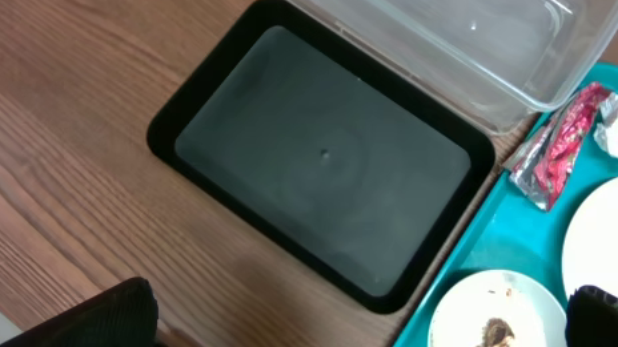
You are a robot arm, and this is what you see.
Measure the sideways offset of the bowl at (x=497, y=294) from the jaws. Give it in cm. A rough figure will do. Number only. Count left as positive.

-12

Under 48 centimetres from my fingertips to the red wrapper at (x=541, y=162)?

yes

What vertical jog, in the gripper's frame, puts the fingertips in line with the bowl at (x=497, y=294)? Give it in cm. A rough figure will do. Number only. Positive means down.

21

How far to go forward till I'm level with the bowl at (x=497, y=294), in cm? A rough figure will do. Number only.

22

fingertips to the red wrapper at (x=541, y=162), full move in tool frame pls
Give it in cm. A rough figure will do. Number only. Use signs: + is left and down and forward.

(-17, 11, 29)

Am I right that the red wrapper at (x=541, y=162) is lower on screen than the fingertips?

no

